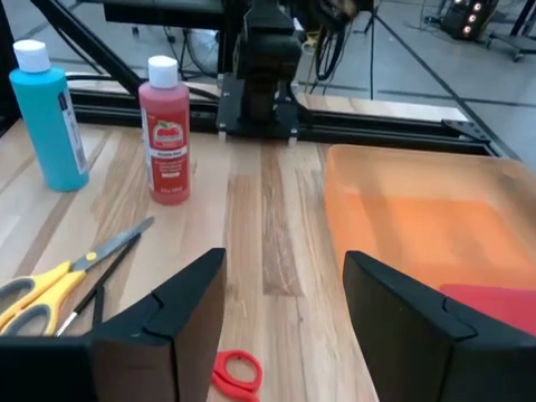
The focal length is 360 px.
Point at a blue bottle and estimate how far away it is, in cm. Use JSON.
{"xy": [37, 79], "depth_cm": 34.7}
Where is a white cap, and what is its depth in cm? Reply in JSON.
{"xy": [30, 49], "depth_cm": 33.7}
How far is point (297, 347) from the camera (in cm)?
31.2
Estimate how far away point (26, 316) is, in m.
0.301
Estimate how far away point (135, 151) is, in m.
0.508
